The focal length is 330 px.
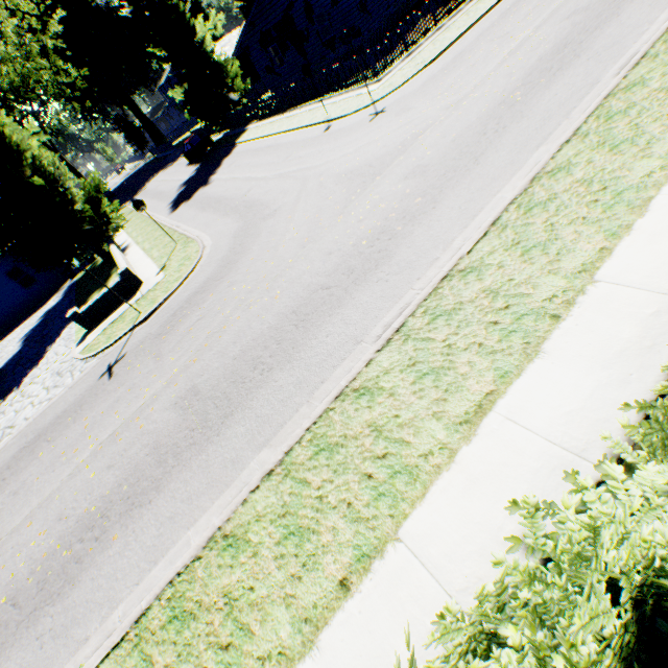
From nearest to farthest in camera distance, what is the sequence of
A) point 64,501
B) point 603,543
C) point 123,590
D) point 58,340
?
point 603,543
point 123,590
point 64,501
point 58,340

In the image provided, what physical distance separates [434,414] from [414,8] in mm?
35114

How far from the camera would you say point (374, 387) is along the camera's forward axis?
16.2 ft

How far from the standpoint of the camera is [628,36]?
803 cm

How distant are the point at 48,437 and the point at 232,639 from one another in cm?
884

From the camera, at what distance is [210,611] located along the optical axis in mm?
4012

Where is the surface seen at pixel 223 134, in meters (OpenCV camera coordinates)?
(-11.19, -20.31, 33.94)

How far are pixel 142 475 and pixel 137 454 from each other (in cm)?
67

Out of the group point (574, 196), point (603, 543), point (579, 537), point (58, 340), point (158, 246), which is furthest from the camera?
point (158, 246)

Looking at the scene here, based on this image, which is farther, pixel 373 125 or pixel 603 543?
pixel 373 125

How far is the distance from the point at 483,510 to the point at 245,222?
12.3m

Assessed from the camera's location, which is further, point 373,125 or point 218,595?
point 373,125

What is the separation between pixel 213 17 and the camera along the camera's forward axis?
158 feet

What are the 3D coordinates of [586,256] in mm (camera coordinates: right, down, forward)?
(3485, -1075, 4617)

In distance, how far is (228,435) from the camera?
5.95 metres

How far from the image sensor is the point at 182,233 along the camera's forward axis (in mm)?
16312

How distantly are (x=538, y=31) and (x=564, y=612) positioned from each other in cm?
1548

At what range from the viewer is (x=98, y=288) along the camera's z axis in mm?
17875

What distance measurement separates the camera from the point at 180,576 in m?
4.50

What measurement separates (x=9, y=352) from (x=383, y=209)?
2198 centimetres

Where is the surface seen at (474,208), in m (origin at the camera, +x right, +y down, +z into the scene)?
(2.81, -2.52, 6.68)

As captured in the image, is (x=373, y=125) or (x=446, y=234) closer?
(x=446, y=234)

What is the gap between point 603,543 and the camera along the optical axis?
2.18 m
